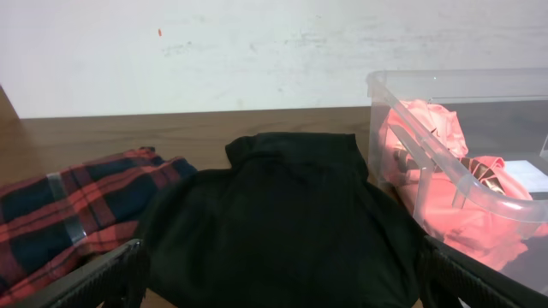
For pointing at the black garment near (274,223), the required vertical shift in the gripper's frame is down.
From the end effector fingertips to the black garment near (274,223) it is 0.185 meters.
